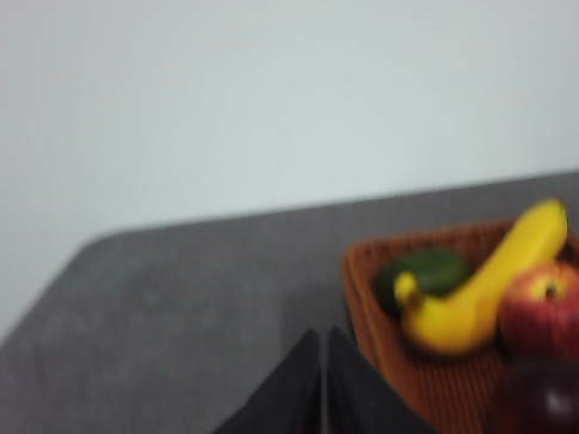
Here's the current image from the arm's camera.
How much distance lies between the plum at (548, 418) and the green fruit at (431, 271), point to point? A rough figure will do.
Around 17 cm
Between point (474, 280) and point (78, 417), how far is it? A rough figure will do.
Around 31 cm
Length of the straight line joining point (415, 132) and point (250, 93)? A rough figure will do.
Around 22 cm
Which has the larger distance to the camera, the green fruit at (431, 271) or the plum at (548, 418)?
The green fruit
